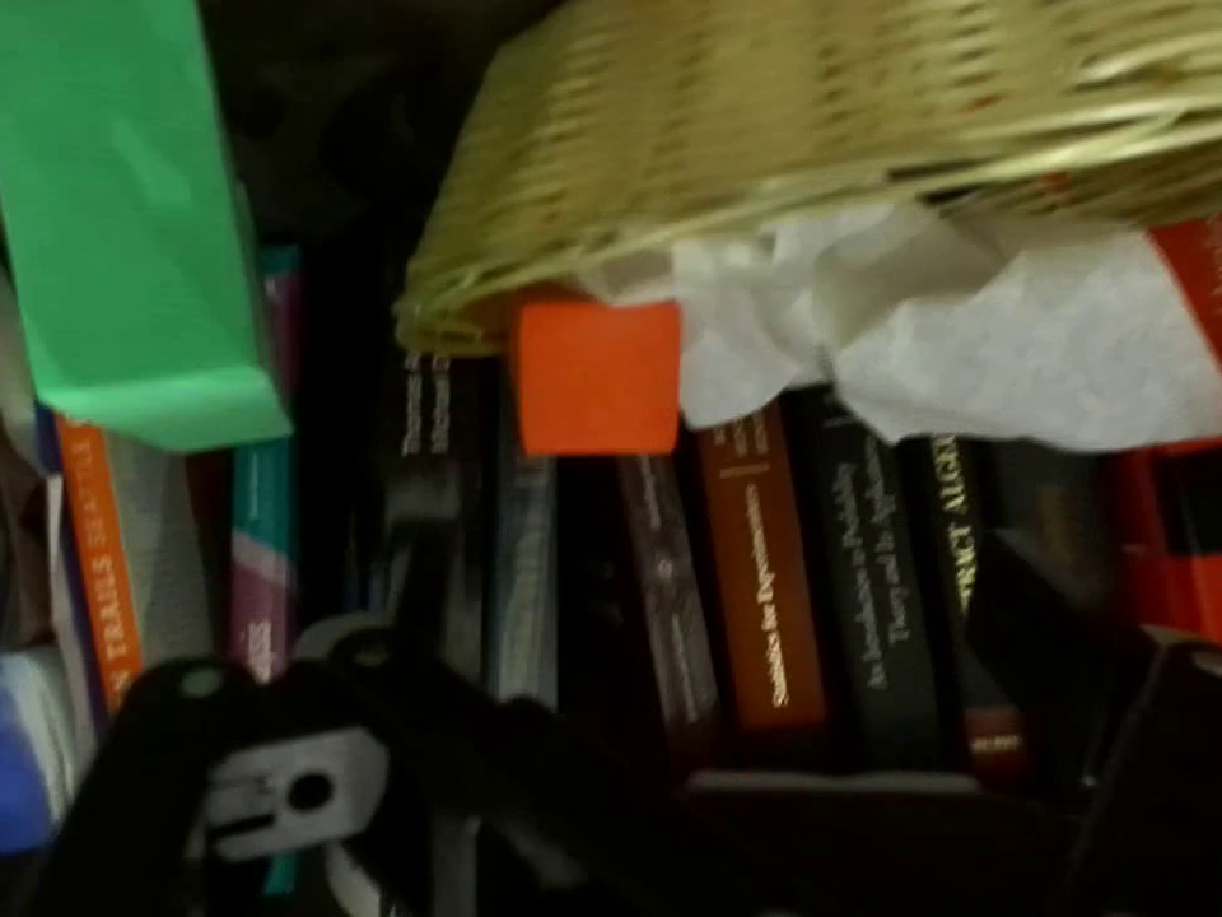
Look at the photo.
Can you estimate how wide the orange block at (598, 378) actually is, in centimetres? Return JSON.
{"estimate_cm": 3.7}
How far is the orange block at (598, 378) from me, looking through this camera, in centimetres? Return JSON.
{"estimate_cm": 20.6}
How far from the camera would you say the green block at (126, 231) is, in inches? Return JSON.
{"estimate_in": 6.1}
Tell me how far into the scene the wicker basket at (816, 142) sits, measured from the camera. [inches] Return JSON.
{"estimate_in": 5.8}
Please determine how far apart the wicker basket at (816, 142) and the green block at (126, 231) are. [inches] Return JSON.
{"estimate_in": 4.4}
